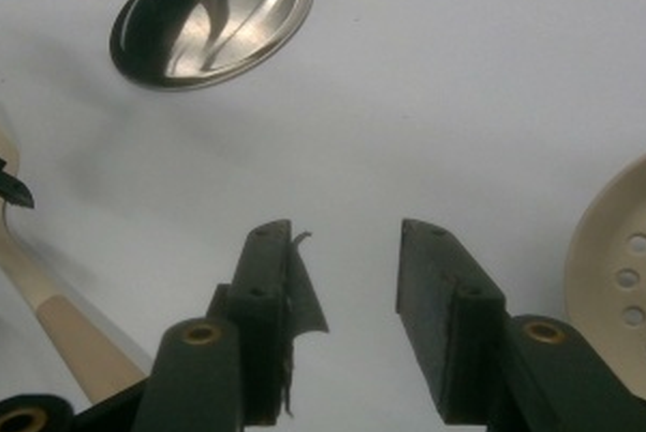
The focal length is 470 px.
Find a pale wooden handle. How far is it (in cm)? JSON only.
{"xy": [106, 372], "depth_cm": 21.3}
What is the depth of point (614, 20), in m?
0.241
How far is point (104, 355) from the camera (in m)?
0.217
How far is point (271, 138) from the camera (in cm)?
25.6
